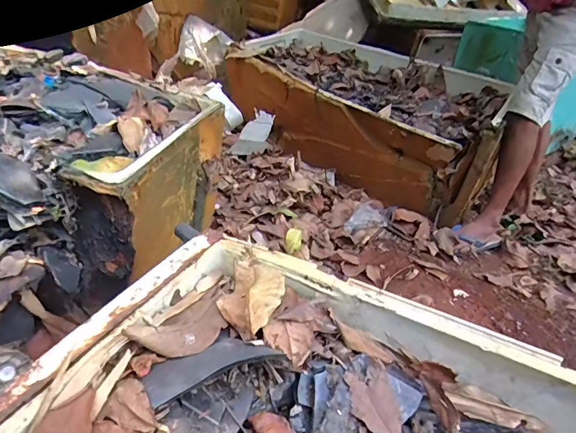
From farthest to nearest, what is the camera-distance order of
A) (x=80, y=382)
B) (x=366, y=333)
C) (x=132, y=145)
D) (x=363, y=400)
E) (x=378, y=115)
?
(x=378, y=115), (x=132, y=145), (x=366, y=333), (x=363, y=400), (x=80, y=382)

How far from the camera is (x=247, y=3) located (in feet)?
8.412

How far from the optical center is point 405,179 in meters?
1.440

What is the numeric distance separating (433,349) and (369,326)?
0.094 meters

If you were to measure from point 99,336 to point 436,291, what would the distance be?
0.999 m

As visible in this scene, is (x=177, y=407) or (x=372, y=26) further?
(x=372, y=26)

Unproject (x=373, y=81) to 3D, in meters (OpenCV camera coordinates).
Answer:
(0.336, -0.529, 1.624)

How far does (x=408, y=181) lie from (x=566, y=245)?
622mm

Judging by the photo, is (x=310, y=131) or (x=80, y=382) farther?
(x=310, y=131)

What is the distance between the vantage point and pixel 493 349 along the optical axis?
0.535 metres

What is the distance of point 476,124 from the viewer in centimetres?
131.3

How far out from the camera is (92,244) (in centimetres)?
78.6

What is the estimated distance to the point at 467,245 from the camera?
138.6 centimetres

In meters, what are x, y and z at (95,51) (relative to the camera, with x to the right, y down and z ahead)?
(-0.638, -0.544, 1.365)

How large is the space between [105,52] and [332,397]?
1.349 meters

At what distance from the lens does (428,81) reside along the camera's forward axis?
1642mm

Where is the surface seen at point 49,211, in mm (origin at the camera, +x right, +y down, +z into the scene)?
(-447, -8, 775)

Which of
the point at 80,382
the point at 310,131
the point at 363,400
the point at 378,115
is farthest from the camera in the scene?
the point at 310,131

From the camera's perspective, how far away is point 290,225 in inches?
52.56

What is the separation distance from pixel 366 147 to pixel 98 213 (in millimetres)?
972

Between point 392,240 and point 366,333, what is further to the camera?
point 392,240

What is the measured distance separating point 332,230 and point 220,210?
390 millimetres

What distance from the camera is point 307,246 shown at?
1324 millimetres
